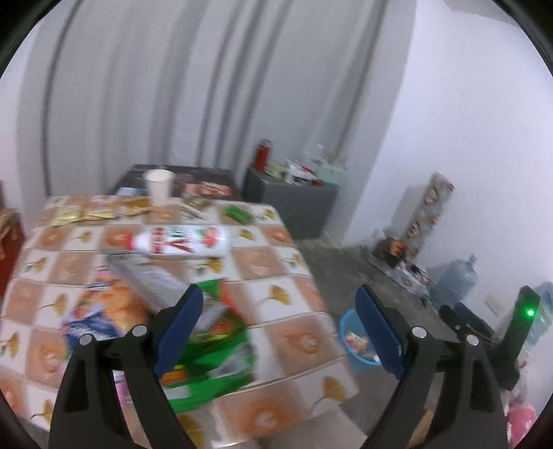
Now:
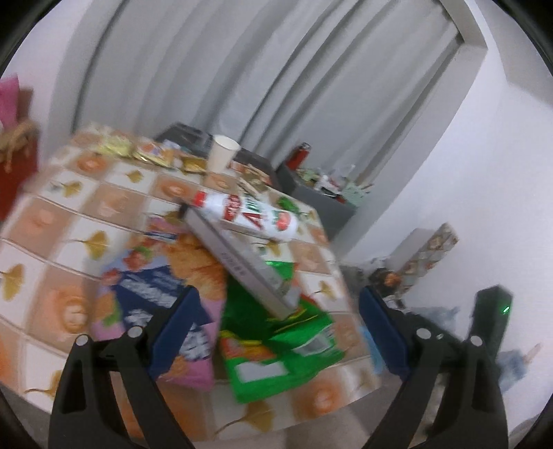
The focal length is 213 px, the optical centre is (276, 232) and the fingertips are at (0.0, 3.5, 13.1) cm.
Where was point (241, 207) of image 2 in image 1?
[166, 238]
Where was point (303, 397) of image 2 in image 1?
[237, 417]
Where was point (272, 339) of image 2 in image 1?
[194, 362]
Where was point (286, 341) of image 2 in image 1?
[204, 363]
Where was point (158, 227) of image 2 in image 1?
[100, 278]
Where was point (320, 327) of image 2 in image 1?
[234, 346]
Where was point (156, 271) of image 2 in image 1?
[94, 317]
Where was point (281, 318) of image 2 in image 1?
[197, 342]
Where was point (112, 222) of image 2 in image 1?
[69, 283]
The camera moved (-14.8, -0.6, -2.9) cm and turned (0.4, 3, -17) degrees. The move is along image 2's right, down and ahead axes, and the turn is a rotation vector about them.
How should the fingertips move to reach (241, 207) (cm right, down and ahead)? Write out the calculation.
In image 1: (166, 238)
Lens distortion: too large to triangulate
Depth ≈ 35.8 cm
Right of the camera ≈ -6.0 cm
Down from the camera ≈ -4.3 cm
From the fingertips = (right, down, depth) - fingertips = (-6.0, -4.3, 35.8) - (0.0, 3.5, 13.1) = (-6.0, -7.8, 22.7) cm
Would the fingertips close on that exact spot? no
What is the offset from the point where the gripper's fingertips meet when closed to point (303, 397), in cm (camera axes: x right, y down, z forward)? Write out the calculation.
In image 1: (237, 417)
Lens distortion: too large to triangulate
Depth ≈ 20.3 cm
Right of the camera ≈ 3.3 cm
Down from the camera ≈ 20.2 cm
From the fingertips = (right, down, depth) - fingertips = (3.3, 20.2, 20.3) - (0.0, 3.5, 13.1) = (3.3, 16.7, 7.2) cm
Would the fingertips close on that exact spot? no
